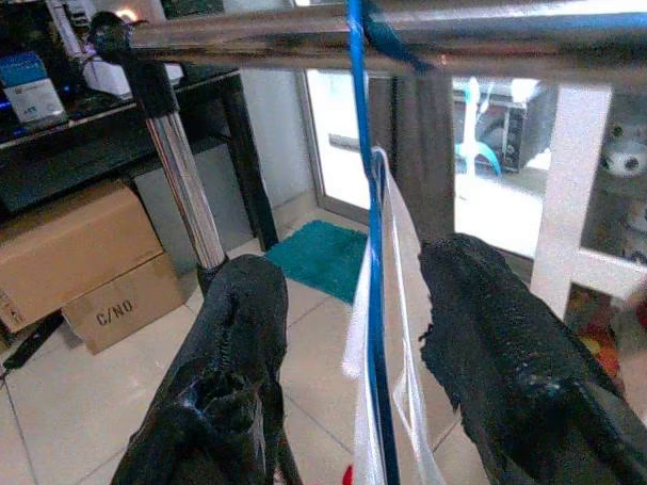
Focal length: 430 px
**I need to know which is nearer the camera, the spot at column 514, row 357 or the spot at column 11, row 3.**
the spot at column 514, row 357

**What is the direct line distance between the spot at column 7, row 400 and the spot at column 337, row 435? Write numbers in words.**
eighty-eight centimetres

**Please identify which of the spot at column 599, row 181 and the spot at column 181, row 205 is nearest the camera.**
the spot at column 181, row 205

**How far is the spot at column 7, row 400 from me, looking through this camera? Write numbers in words.**
one hundred sixteen centimetres

**Depth to the spot at column 621, row 138, please. Write numbers in words.**
fifty-six centimetres

**Checking: how far is the spot at column 599, row 181 from the spot at column 621, row 138? Write numbers in words.**
eight centimetres

**What is the distance between the camera and the spot at column 337, row 435? Write numbers in words.**
one hundred seven centimetres

**Length of the straight line joining the spot at column 11, row 3 and the spot at column 181, row 205? Write numbers in words.**
one hundred ten centimetres

